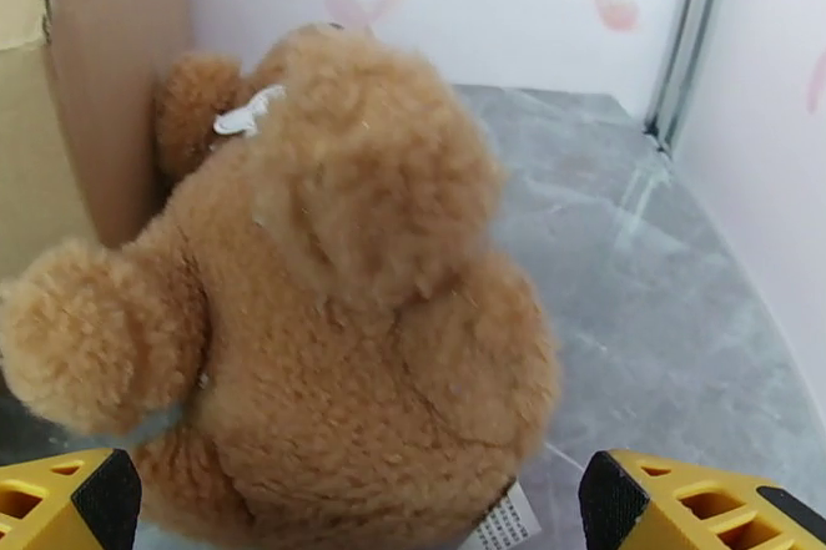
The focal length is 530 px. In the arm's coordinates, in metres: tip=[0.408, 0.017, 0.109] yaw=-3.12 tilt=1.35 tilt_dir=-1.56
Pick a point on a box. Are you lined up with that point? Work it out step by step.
Box: at (4, 66)
Going straight down, the gripper lands at: (359, 548)
Error right in the picture: about -0.094 m
Error up in the picture: about 0.071 m
Picture right, in the arm's axes = (cos(yaw), sin(yaw)) = (cos(-3.12), sin(-3.12)) = (-1.000, -0.022)
Picture up, in the arm's axes = (-sin(yaw), cos(yaw)) = (0.022, -1.000)
Move = error right * picture right + error up * picture up = -0.094 * (-1.000, -0.022) + 0.071 * (0.022, -1.000) = (0.096, -0.069) m
Goal = tip + move = (0.408, 0.017) + (0.096, -0.069) = (0.504, -0.052) m
Length of the move = sqrt(0.096^2 + (-0.069)^2) = 0.118 m
Lined up (within 0.02 m)? 0.118 >= 0.02, so no
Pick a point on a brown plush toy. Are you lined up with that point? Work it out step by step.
Brown plush toy: at (416, 414)
Going straight down, the gripper lands at: (359, 548)
Error right in the picture: about 0.013 m
Error up in the picture: about 0.024 m
Picture right, in the arm's axes = (cos(yaw), sin(yaw)) = (cos(-3.12), sin(-3.12)) = (-1.000, -0.022)
Picture up, in the arm's axes = (-sin(yaw), cos(yaw)) = (0.022, -1.000)
Move = error right * picture right + error up * picture up = 0.013 * (-1.000, -0.022) + 0.024 * (0.022, -1.000) = (-0.012, -0.024) m
Goal = tip + move = (0.408, 0.017) + (-0.012, -0.024) = (0.396, -0.007) m
Length of the move = sqrt((-0.012)^2 + (-0.024)^2) = 0.027 m
Lined up (within 0.02 m)? 0.027 >= 0.02, so no
